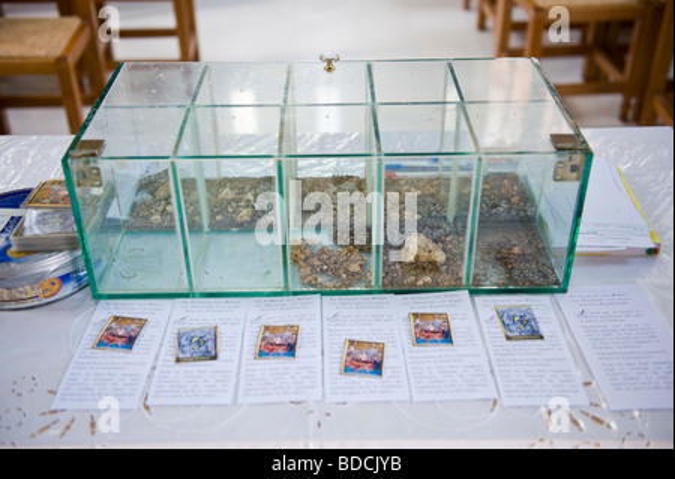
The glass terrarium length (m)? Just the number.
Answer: 0.63
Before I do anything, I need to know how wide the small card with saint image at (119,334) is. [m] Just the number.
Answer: 0.04
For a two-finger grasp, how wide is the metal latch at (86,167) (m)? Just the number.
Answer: 0.03
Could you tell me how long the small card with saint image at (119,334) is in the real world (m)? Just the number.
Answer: 0.07
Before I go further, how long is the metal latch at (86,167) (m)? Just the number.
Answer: 0.05
